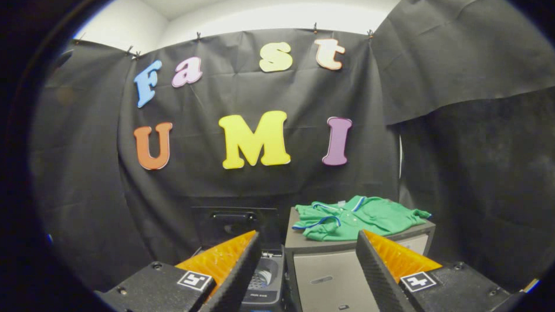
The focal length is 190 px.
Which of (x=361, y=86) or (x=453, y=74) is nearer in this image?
(x=453, y=74)

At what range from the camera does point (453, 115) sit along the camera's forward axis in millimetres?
469

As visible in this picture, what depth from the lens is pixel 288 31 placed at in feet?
3.162

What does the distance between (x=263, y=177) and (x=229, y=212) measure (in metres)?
0.351

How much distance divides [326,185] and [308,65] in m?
0.789

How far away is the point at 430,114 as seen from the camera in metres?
0.610

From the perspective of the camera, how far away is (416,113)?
2.093 ft

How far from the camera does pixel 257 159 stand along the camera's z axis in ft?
3.216

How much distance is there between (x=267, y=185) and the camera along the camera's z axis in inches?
38.96

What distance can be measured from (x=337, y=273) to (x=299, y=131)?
0.775 meters

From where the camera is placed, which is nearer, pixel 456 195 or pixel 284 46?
pixel 456 195

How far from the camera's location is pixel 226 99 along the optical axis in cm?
98.2

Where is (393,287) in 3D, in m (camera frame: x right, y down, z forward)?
(0.051, 0.073, 0.055)

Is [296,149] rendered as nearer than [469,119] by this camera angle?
No

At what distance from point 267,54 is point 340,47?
453mm

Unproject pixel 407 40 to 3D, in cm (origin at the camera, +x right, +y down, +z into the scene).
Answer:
(59.5, -67.7, 58.6)

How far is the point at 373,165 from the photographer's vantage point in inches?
36.08

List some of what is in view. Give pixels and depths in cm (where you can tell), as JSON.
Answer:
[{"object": "washing machine", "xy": [261, 298]}, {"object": "grey cabinet", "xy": [337, 293], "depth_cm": 35.0}]
